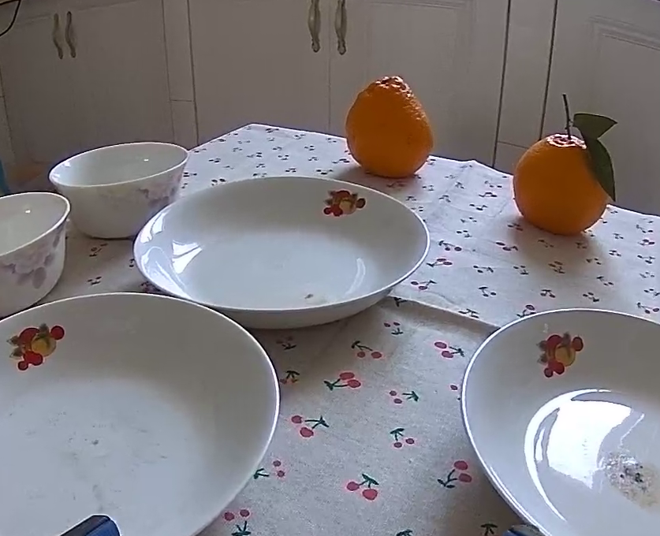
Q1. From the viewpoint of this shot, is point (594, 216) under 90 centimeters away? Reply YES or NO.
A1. YES

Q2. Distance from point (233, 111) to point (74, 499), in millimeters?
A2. ~1297 millimeters

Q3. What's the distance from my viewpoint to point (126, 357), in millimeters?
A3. ~288 millimeters

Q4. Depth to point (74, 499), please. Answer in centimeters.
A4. ~21 centimeters

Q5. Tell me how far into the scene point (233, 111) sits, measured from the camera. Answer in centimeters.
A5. ~141 centimeters

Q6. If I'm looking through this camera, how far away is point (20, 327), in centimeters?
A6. ~28 centimeters

